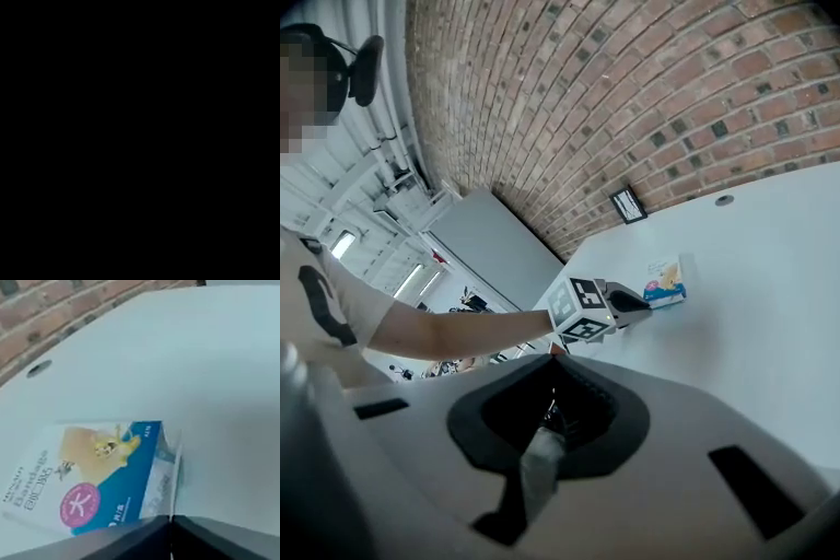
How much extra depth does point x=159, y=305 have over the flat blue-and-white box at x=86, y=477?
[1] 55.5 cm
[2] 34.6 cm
[2]
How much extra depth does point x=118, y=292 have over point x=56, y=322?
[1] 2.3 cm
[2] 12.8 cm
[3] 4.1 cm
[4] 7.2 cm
[2]
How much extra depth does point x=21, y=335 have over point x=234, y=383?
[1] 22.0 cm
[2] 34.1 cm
[1]
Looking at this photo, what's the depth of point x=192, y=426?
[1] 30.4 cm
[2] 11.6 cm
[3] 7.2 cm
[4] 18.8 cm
[4]
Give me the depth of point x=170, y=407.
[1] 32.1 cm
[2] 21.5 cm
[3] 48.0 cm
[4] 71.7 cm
[2]
